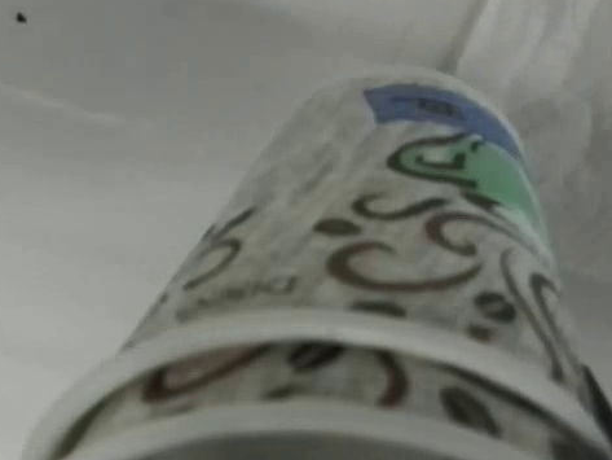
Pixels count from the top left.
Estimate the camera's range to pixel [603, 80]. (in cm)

25.4 cm, roughly.

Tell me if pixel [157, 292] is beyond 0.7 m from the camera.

no

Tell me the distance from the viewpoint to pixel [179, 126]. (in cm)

28.7 cm or so.

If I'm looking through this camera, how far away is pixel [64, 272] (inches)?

I'd say 13.8 in.

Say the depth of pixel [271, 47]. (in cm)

26.0 cm from the camera.

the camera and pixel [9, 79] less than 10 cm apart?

no

